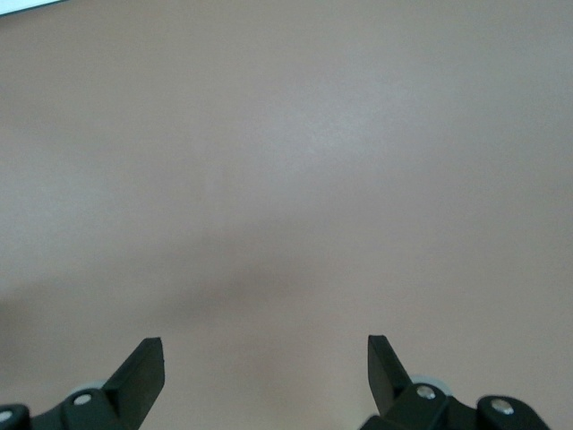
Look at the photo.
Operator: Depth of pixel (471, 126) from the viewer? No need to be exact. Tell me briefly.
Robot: Around 60 cm.
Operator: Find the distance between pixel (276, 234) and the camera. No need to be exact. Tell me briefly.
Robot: 63 cm.
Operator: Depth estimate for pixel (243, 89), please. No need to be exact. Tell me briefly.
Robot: Estimated at 60 cm.
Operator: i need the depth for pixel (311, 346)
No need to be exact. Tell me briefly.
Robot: Close to 66 cm.
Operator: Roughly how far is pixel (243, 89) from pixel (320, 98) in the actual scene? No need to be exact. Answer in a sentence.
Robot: I get 13 cm.
